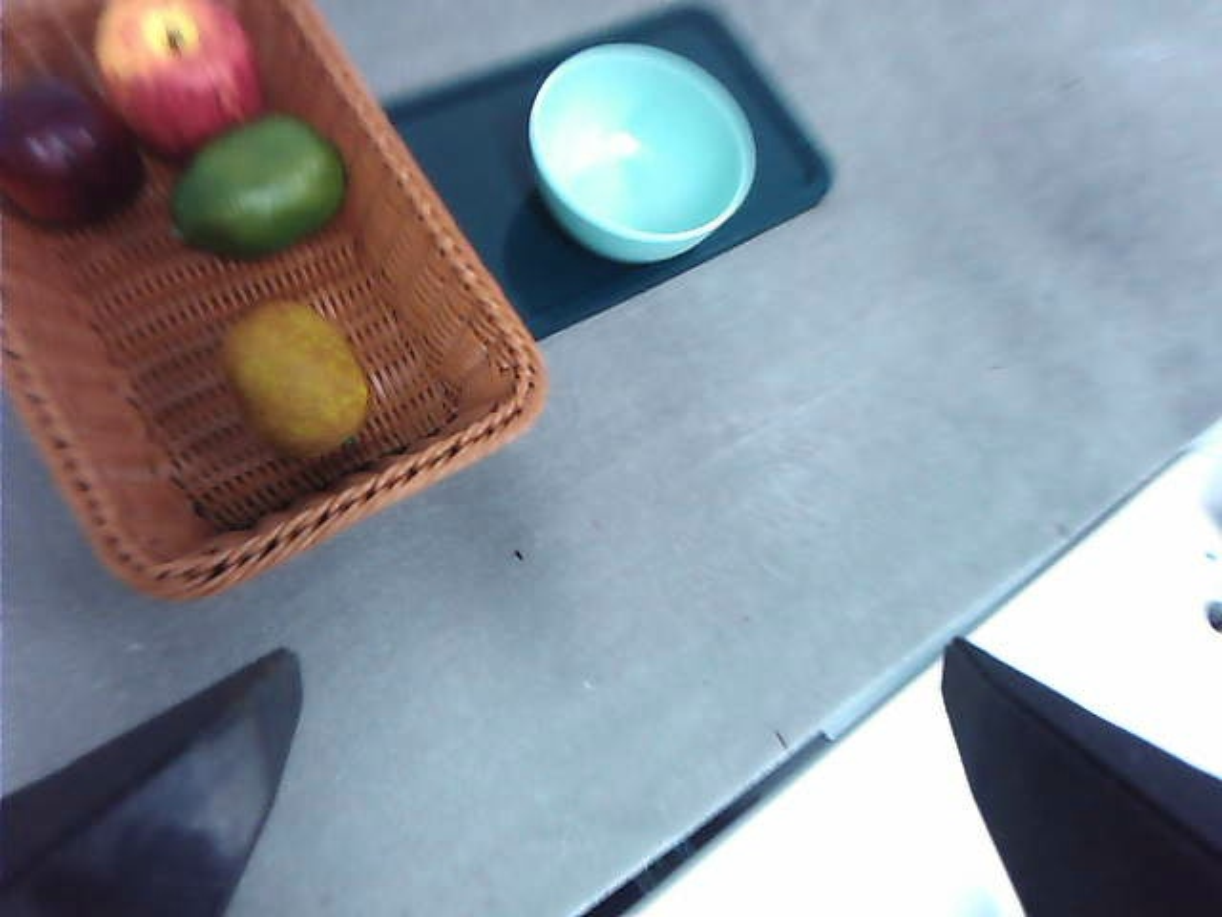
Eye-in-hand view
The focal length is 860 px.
The yellow-brown fruit less wide than 3 cm? -> No.
how far away is the red apple from the camera in this shot
In centimeters, please. Digits only. -> 39.3
Which is closer to the camera if you compare the dark purple fruit near x=62, y=149 and the mint-green bowl? -> dark purple fruit
Where along the depth axis is the green fruit near x=260, y=186, counting from the camera, in centimeters? Digits only. -> 40.4
